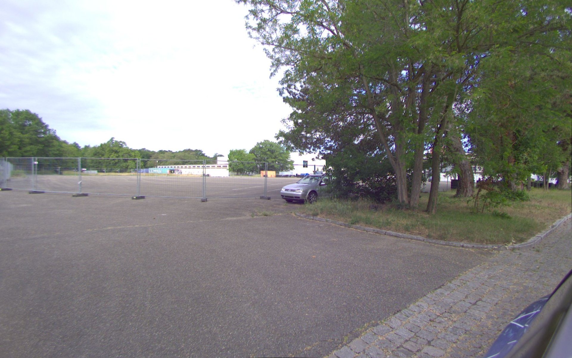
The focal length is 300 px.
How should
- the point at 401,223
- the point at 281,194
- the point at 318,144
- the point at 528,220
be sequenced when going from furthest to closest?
1. the point at 318,144
2. the point at 281,194
3. the point at 528,220
4. the point at 401,223

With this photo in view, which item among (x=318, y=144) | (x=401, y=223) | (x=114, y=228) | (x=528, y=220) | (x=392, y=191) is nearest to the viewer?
(x=114, y=228)

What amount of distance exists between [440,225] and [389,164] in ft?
16.8

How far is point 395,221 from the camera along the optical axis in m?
8.14

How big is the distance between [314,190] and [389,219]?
6.35 m

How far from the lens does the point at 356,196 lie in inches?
523

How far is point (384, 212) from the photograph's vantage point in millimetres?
9679

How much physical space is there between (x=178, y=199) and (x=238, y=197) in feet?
10.5

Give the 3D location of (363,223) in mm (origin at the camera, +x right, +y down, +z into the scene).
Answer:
(2337, 1346, 8561)

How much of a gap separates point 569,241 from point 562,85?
12.3ft

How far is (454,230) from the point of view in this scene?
7.24m

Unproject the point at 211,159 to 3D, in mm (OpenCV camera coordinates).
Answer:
(-3515, -781, 14662)

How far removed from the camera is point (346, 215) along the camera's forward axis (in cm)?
928

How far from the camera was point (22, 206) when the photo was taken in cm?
1134

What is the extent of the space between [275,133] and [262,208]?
3.17 meters

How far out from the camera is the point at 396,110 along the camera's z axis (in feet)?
34.4

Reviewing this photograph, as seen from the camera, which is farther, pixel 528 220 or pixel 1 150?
pixel 1 150

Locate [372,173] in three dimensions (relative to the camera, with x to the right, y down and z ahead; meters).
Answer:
(3.42, -0.06, 11.17)

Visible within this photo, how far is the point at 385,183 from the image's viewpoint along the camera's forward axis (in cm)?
1162

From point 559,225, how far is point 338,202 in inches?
282

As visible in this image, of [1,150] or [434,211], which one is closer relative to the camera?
[434,211]

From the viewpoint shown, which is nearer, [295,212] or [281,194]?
[295,212]

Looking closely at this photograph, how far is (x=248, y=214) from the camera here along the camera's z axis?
10.9 metres
